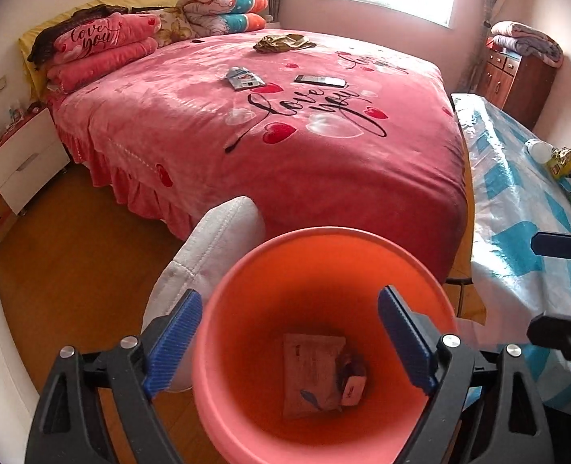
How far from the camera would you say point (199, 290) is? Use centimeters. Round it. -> 23 cm
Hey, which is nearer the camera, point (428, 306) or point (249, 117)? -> point (428, 306)
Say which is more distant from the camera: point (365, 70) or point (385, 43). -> point (385, 43)
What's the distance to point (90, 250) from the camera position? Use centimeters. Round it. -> 77 cm
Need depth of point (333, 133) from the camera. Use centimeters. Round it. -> 36 cm
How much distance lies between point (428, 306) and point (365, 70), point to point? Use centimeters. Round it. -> 81 cm
